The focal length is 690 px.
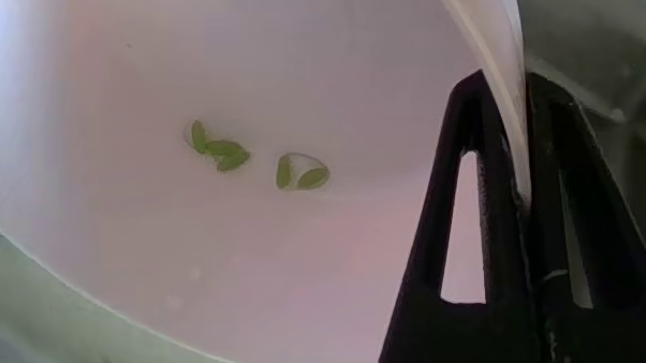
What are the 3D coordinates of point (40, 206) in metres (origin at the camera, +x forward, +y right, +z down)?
(0.200, -0.073, 0.006)

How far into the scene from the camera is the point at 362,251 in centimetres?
20.3

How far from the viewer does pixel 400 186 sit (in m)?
0.203

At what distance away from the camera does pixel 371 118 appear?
196 millimetres

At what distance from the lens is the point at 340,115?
0.657 feet

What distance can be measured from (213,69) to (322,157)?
0.133 feet

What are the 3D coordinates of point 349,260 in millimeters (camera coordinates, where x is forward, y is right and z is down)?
(203, 8, 22)

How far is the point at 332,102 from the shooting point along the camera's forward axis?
0.654 feet

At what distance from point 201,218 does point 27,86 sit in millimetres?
58

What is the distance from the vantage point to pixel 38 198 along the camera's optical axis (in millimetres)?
200

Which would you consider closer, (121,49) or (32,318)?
(121,49)

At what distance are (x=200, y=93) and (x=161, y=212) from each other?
0.036 metres

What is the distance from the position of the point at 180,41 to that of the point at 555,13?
1.028 feet

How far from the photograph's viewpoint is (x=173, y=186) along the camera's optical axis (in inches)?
8.46

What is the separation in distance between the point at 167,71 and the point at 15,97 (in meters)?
0.038

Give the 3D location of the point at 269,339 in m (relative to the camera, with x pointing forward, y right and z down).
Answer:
(0.200, -0.013, 0.043)

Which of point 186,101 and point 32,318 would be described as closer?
point 186,101

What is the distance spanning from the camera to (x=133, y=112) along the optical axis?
0.209 metres

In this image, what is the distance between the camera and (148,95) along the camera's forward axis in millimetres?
209
